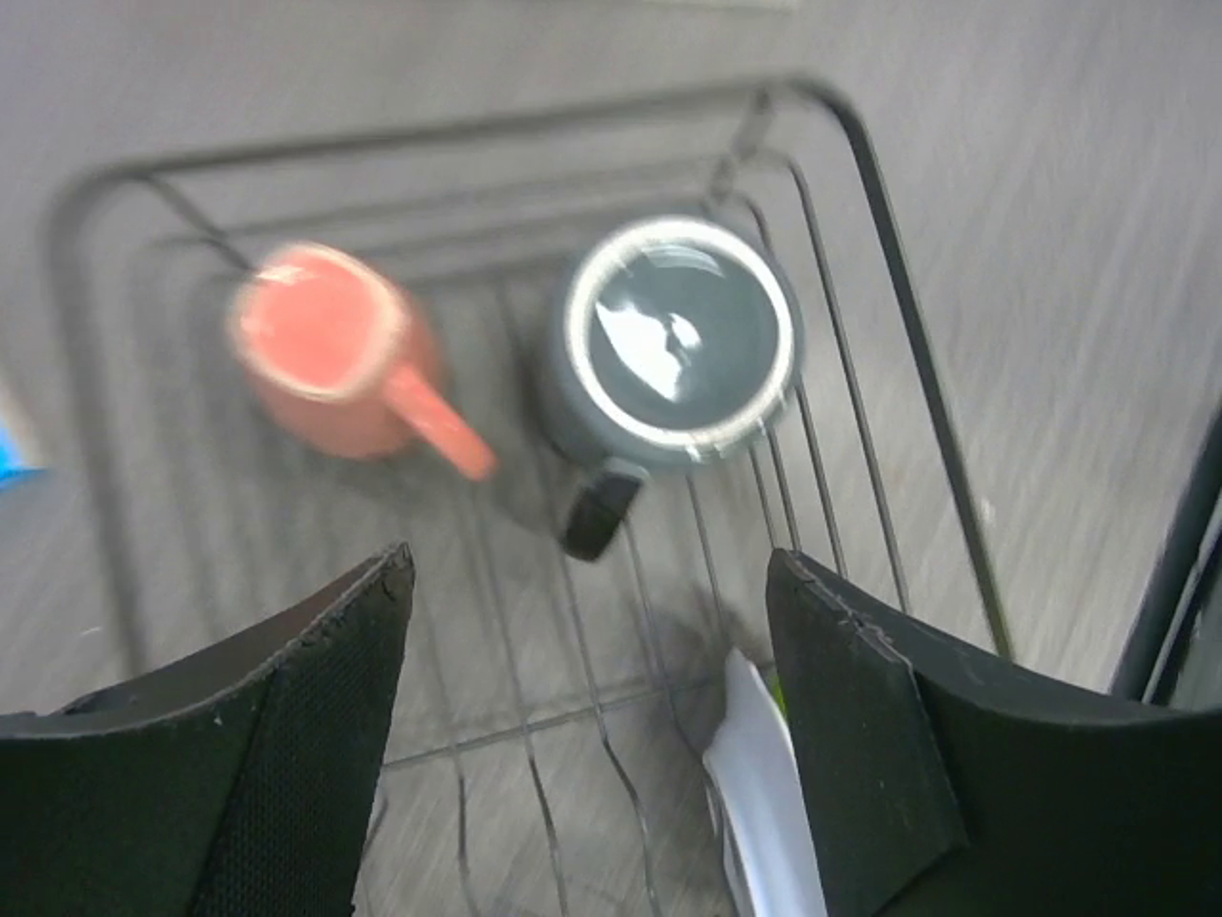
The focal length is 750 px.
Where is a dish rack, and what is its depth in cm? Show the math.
Position in the image: (545, 782)
Edge pixels: (107, 581), (962, 463)
Size in pixels = √((962 - 107)² + (581 - 463)²) = 863 px
Physical size ≈ 39.2 cm
Depth = focal length × physical size / size in pixels = 750 × 39.2 / 863 = 34.1 cm
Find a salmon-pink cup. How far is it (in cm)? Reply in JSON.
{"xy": [337, 352], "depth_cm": 22.0}
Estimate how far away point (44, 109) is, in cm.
31.7
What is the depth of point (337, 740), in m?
0.10
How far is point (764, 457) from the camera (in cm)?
35.5
